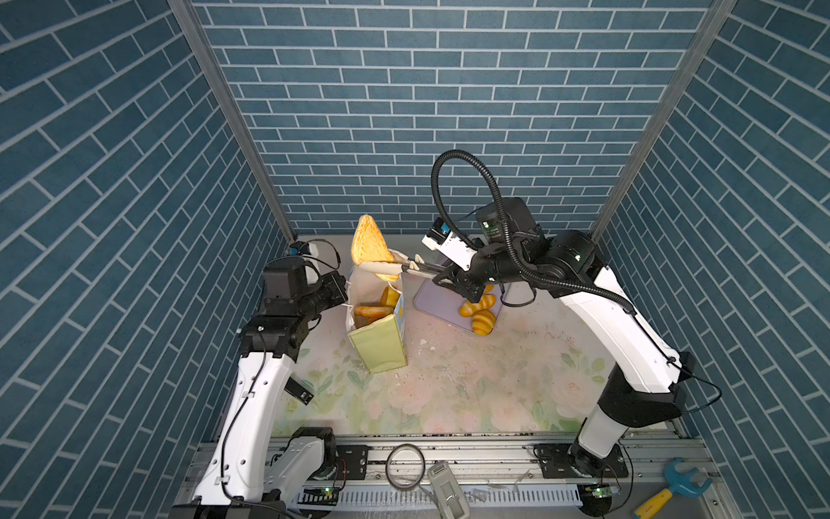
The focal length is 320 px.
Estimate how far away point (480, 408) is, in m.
0.838
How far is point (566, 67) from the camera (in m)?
0.823
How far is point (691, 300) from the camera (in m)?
0.811
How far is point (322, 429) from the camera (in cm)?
68.2
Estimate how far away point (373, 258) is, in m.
0.650
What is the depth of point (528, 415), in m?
0.825
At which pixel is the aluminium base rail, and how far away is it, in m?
(489, 472), 0.739 m
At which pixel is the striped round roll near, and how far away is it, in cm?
(483, 321), 95.1 cm
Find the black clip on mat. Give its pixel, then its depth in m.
(293, 387), 0.841 m
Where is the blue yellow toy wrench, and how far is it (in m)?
(684, 483), 0.705 m
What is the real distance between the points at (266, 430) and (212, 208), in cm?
65.5
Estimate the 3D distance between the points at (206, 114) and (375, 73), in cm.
45.2
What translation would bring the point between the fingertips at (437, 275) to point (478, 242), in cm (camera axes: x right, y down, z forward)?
7.1, -6.0, -5.8
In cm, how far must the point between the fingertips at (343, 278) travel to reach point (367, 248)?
14.3
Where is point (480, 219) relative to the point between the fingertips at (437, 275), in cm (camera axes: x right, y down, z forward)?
5.7, -8.6, -17.1
